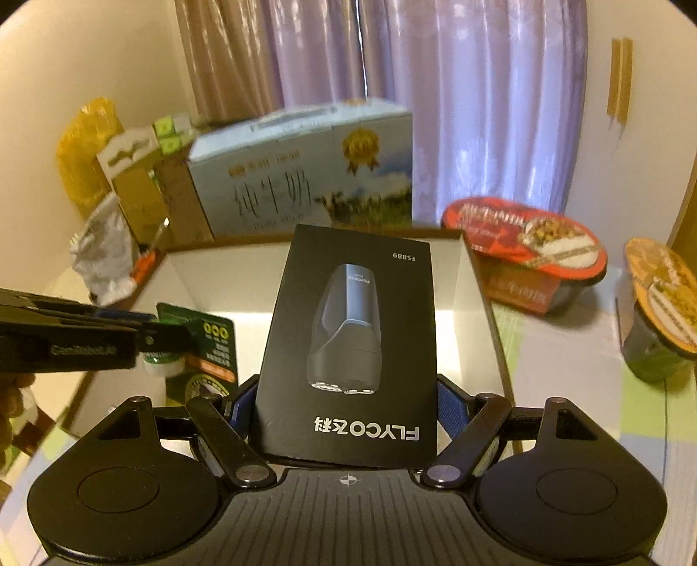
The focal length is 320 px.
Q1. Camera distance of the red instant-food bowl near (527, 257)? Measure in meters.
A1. 0.302

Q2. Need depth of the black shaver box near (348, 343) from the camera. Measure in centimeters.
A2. 12.4

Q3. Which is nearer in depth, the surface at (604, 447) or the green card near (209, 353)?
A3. surface at (604, 447)

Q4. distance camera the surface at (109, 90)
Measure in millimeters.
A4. 1009

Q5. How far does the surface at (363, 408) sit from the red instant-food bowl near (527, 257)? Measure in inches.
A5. 10.8

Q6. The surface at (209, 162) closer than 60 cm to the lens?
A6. Yes.

